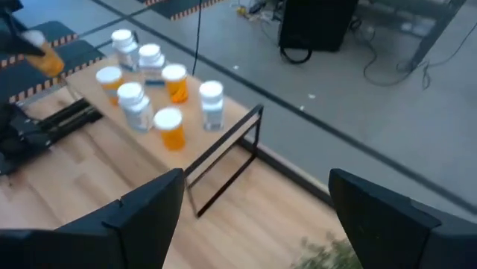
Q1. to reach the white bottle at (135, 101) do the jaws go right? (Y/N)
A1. N

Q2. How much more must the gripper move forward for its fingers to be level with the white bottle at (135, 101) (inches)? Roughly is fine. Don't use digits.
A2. twelve inches

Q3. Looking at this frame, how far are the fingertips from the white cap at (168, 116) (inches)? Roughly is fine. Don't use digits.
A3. twelve inches

